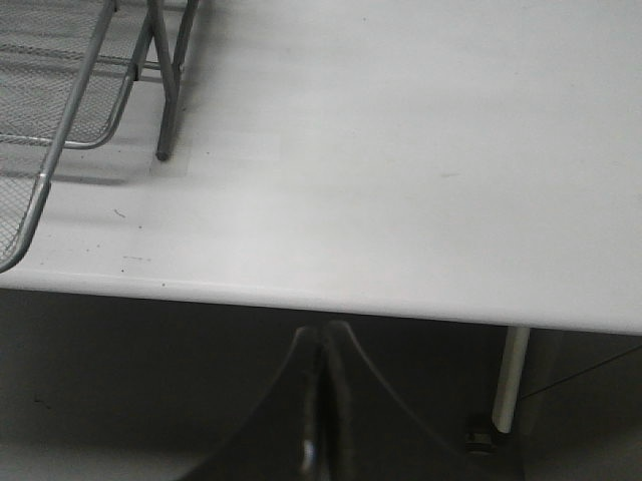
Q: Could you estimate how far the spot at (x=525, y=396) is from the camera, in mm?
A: 817 mm.
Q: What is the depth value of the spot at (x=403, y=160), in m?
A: 0.426 m.
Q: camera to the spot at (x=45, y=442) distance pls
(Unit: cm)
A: 94.2 cm.
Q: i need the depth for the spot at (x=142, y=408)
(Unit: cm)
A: 96.5 cm.
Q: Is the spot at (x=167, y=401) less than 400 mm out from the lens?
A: Nope.
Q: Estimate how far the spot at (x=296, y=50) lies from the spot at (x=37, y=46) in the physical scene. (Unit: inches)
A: 9.2 in.
